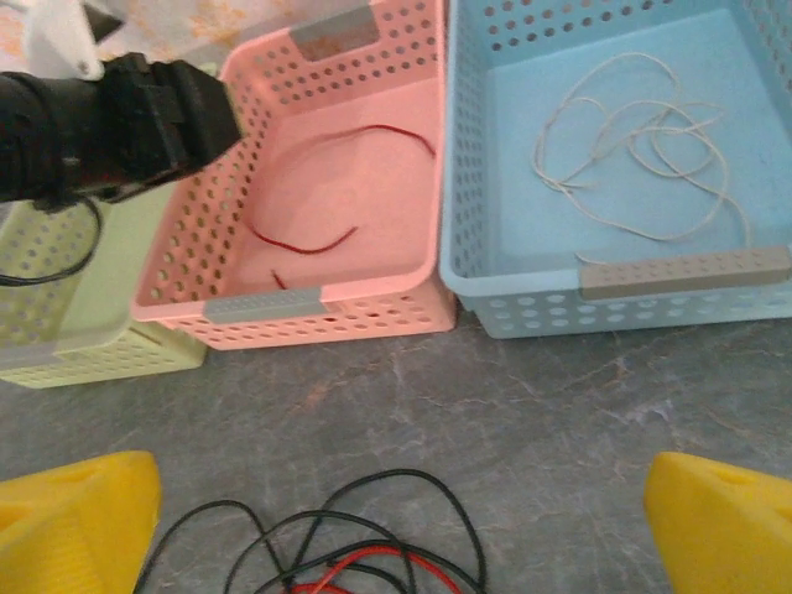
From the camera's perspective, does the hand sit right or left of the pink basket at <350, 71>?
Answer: right
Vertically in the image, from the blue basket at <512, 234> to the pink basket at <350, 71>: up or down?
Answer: up
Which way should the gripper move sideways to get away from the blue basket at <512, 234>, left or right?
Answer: left
